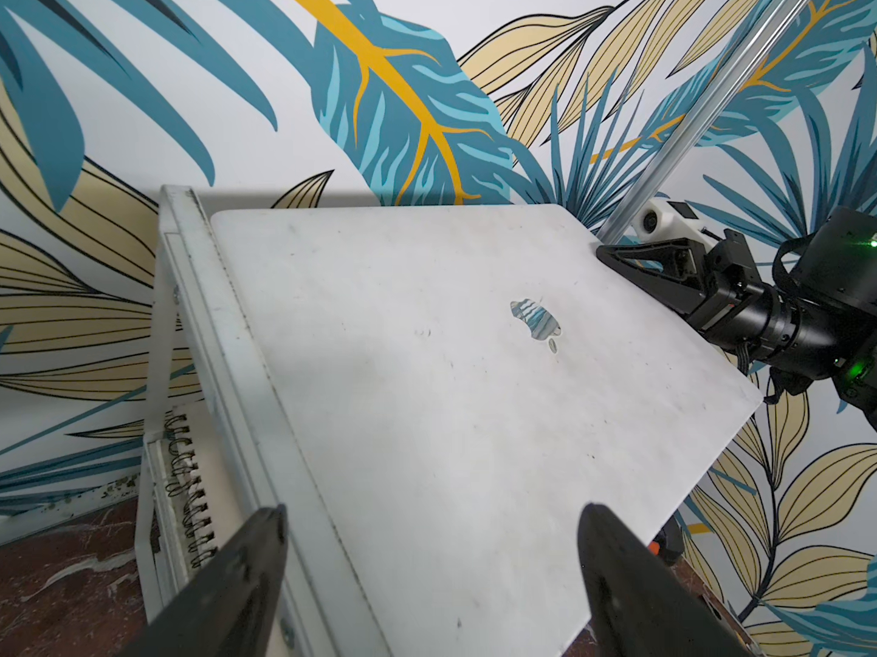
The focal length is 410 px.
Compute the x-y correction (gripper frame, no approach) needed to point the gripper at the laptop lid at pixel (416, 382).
Move 0.6 cm left and 3.0 cm down.
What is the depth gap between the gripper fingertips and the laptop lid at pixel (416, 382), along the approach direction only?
8.5 cm in the pointing direction.
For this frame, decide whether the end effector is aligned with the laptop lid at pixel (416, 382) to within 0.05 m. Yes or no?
yes
